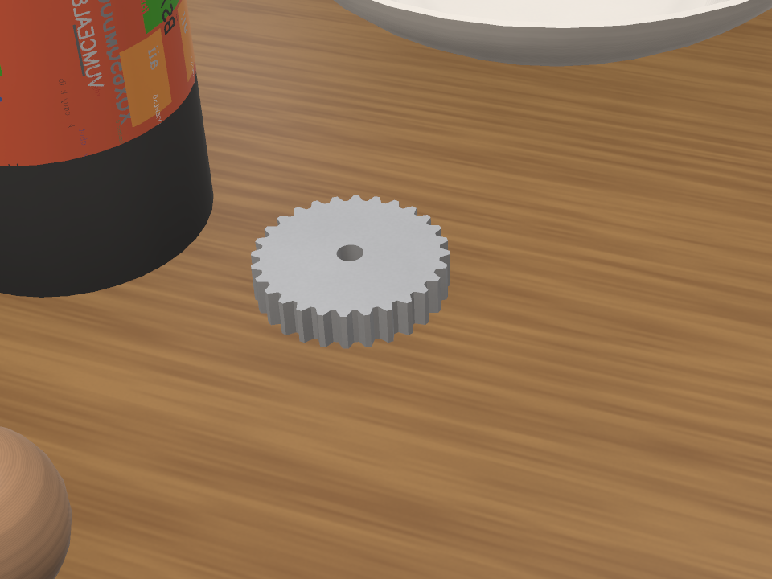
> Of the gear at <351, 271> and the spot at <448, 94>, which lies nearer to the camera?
The gear at <351, 271>.
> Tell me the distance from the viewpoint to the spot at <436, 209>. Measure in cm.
Around 39.0 cm.
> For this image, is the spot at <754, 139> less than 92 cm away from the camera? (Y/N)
Y.
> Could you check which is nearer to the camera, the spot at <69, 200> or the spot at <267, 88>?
The spot at <69, 200>.
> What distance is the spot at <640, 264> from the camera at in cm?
Around 36.8 cm.
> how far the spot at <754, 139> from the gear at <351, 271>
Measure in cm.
Around 13.2 cm.
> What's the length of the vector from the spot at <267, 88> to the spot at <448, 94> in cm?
Around 5.6 cm.
